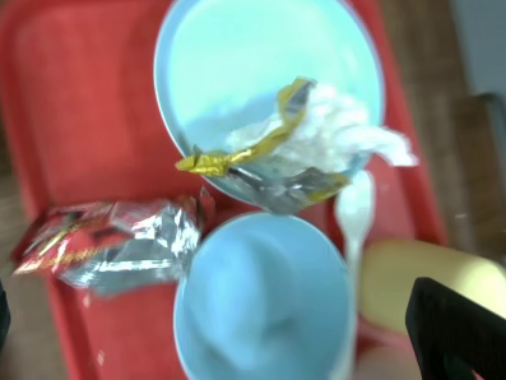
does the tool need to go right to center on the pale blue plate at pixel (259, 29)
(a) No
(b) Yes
b
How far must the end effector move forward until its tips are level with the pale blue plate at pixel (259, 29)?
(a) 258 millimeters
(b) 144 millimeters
a
